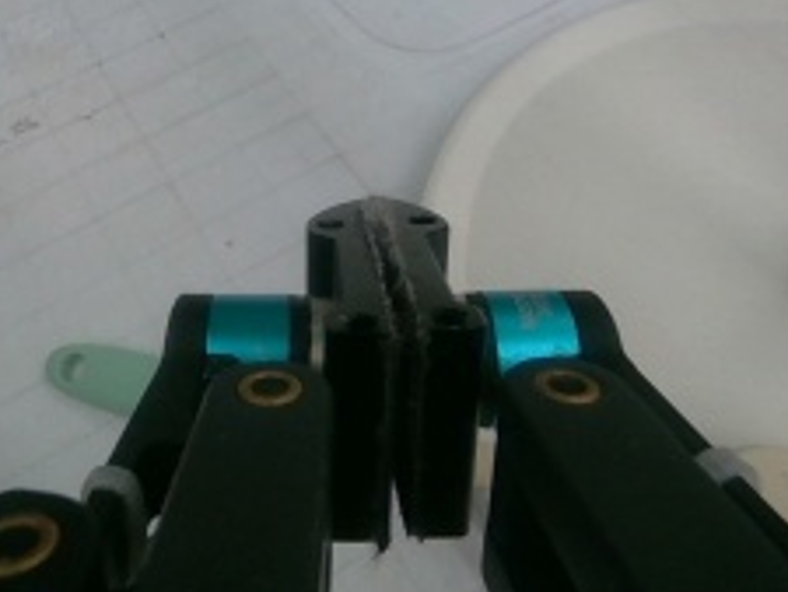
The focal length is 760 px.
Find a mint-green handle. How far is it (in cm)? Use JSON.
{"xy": [103, 373], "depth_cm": 19.0}
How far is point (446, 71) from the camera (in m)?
0.242
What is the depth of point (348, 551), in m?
0.170
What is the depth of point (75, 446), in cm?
18.8
